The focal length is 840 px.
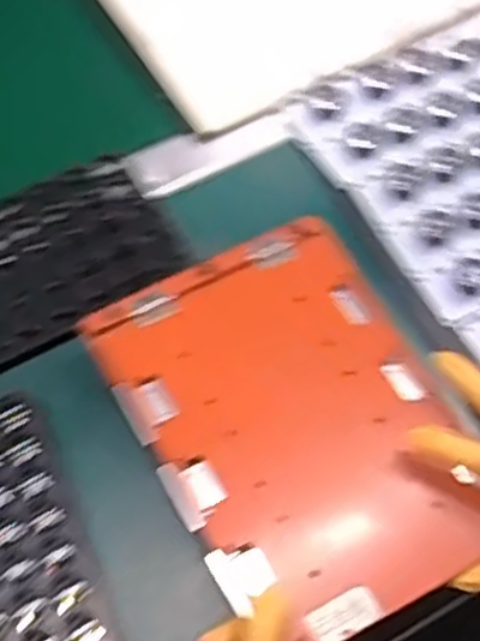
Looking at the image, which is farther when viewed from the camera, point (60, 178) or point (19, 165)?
point (19, 165)

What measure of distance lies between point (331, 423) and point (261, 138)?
0.257 m

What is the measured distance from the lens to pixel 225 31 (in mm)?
1022

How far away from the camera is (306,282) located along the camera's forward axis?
531 mm

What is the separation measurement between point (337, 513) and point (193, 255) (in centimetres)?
21.0

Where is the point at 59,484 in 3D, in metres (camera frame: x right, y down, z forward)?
(-0.108, 0.100, 0.504)

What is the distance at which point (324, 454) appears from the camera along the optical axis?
47.6 cm

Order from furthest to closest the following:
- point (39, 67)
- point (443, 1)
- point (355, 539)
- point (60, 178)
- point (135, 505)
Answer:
point (443, 1), point (39, 67), point (60, 178), point (135, 505), point (355, 539)

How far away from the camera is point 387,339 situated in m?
0.517

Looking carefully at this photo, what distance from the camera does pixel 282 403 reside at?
49.3 centimetres

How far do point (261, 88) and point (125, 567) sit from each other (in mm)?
722

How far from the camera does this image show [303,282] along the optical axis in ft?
1.739

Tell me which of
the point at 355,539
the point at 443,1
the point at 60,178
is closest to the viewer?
the point at 355,539

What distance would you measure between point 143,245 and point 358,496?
0.231 metres

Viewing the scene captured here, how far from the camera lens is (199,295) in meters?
0.532

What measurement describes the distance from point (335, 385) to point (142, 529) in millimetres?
144

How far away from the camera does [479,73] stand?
2.177 feet

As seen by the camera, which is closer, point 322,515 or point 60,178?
point 322,515

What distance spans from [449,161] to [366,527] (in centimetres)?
28.3

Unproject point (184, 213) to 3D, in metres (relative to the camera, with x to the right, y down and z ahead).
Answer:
(-0.036, -0.070, 0.589)

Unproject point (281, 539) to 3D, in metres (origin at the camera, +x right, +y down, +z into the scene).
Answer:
(0.023, 0.121, 0.450)

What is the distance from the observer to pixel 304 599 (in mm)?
428

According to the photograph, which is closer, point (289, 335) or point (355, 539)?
point (355, 539)
